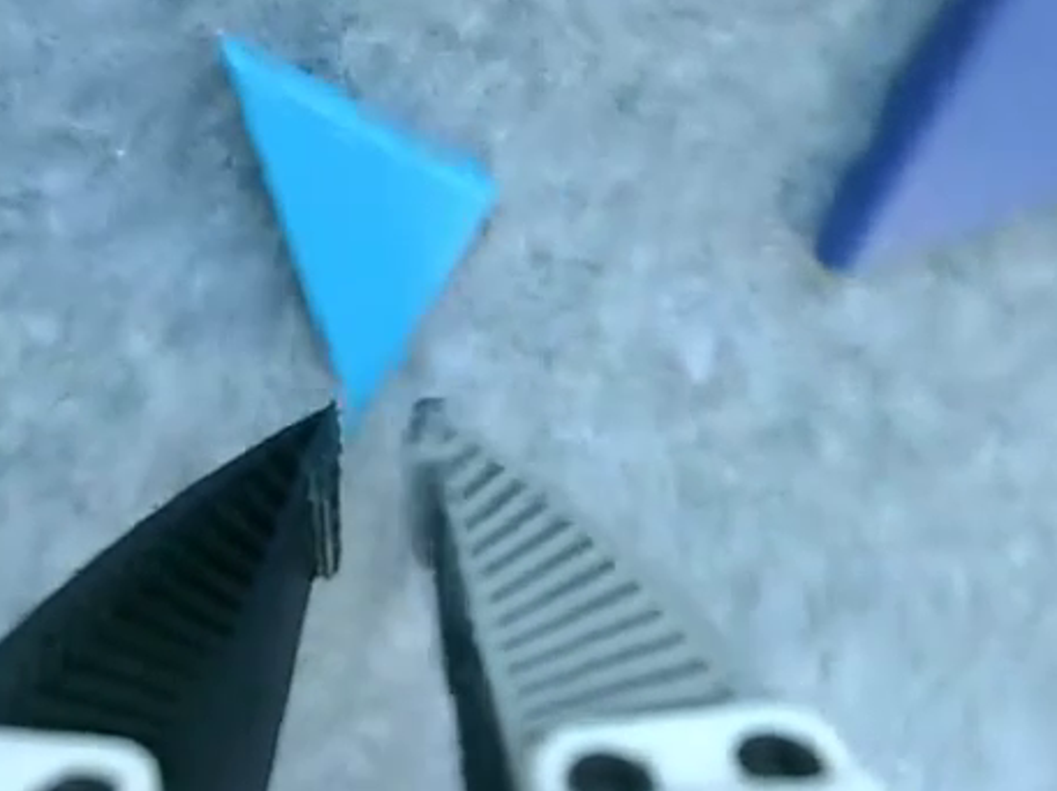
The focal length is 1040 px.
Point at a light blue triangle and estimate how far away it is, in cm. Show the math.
Location: (359, 213)
Opposite edges: (283, 229), (476, 164)
Size in the image = √((476 − 283)² + (229 − 164)²) = 204 px
Physical size ≈ 2.4 cm
Distance = focal length × physical size / size in the image = 1040 × 2.4 / 204 = 12.2 cm
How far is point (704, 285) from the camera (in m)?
0.129
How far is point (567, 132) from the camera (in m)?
0.122
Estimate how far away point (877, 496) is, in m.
0.138
